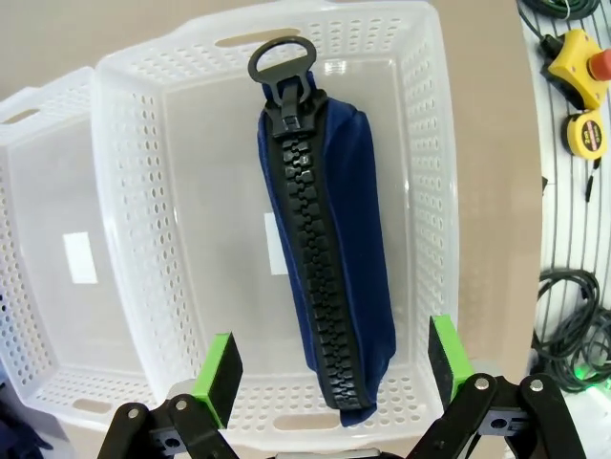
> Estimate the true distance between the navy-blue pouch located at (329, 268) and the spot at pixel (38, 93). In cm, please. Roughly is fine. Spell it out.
Twenty-four centimetres
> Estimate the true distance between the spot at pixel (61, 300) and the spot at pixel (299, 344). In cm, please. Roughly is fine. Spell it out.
Twenty-five centimetres
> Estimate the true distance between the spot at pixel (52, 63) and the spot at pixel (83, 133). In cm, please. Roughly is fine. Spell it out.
Nine centimetres
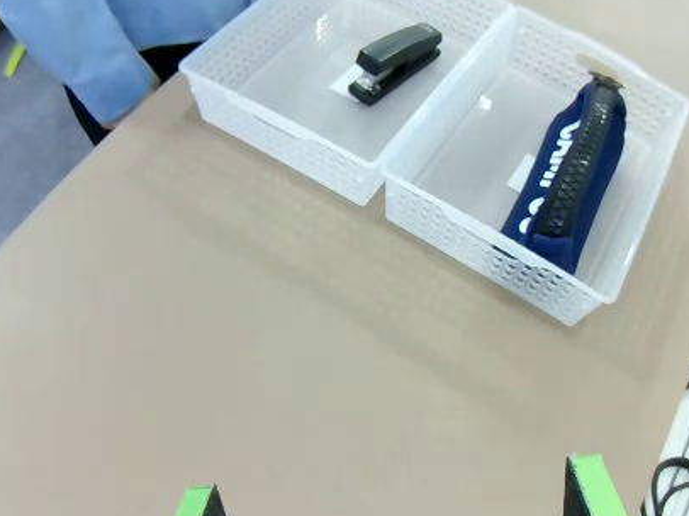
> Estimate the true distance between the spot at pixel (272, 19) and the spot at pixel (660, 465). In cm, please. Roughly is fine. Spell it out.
Sixty-three centimetres
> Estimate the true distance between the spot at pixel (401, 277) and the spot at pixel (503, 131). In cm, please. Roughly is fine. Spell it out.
Twenty-one centimetres
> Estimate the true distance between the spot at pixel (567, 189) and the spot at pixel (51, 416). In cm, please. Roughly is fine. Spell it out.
Forty-six centimetres
